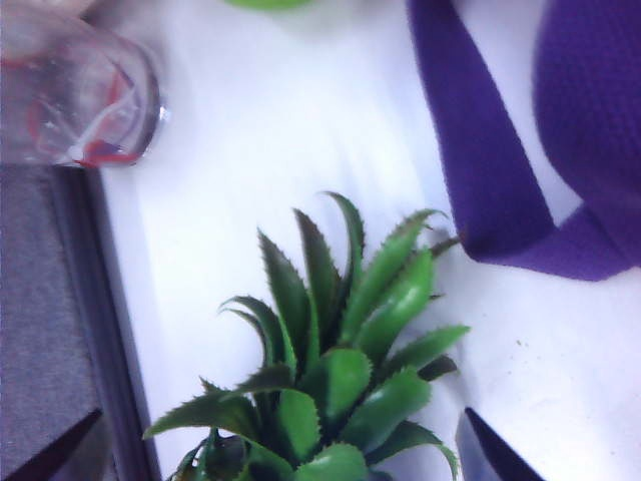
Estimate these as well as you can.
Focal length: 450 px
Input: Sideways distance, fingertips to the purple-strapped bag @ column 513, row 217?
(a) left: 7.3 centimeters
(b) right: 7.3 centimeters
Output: b
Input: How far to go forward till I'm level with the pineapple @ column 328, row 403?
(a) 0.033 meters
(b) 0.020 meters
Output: a
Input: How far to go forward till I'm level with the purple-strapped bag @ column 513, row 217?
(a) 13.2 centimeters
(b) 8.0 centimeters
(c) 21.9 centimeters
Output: b
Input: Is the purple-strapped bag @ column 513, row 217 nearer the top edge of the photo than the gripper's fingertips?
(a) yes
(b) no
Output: a
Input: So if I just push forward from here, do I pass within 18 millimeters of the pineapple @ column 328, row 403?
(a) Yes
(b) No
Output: b
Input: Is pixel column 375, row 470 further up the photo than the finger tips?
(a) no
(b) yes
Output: a
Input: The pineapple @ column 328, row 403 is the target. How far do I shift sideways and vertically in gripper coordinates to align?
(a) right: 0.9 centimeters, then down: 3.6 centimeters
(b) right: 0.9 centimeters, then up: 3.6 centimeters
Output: a
